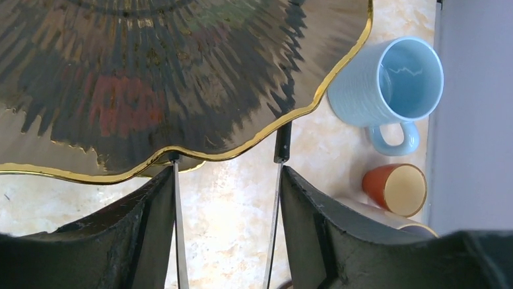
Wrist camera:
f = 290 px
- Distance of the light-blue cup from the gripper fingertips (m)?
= 0.222
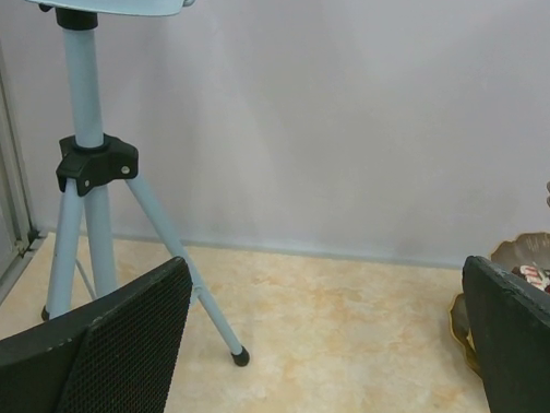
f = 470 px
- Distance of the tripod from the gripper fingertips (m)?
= 0.268
